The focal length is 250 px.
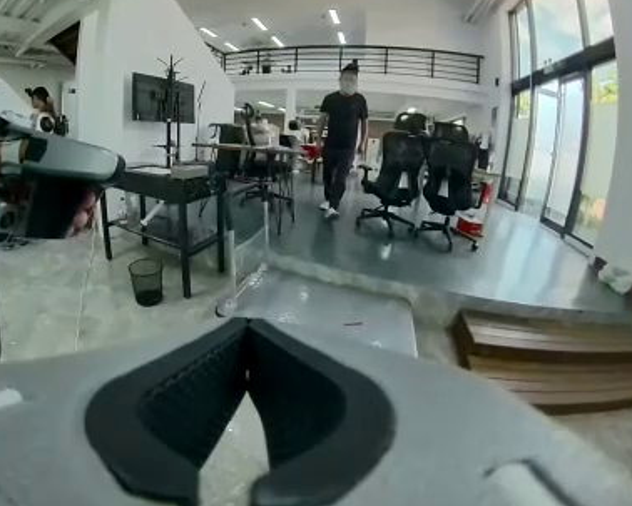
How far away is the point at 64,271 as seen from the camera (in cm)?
144.4

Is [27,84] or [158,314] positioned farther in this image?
[27,84]

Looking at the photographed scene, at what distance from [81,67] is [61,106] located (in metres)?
3.032

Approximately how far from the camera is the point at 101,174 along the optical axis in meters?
0.139

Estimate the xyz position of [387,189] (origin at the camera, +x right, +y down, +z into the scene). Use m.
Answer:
(0.705, -0.592, 2.440)

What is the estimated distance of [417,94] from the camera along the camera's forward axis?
589.4 cm

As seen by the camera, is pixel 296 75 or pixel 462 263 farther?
pixel 296 75

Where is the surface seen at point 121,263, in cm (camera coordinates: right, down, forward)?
(-164.9, 16.4, 178.7)

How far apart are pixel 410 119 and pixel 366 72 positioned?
519.5cm

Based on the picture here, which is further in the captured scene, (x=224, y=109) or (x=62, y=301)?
(x=224, y=109)

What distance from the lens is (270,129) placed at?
12.911 ft

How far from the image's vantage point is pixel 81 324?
3.709 ft

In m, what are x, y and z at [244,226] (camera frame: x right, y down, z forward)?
(-0.659, -0.239, 2.296)

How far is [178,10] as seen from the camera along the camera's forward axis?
2497mm

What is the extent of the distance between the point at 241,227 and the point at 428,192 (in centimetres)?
183.0

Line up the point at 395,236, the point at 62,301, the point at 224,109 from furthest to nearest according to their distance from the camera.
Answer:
the point at 224,109, the point at 395,236, the point at 62,301

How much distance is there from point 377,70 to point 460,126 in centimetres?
565.8

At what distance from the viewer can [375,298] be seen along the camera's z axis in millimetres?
1774

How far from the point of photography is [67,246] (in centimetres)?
174.0

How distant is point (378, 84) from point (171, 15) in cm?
540.9

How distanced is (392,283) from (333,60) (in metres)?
6.882

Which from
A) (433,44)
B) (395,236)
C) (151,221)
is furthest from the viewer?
(433,44)

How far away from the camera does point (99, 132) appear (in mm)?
1643
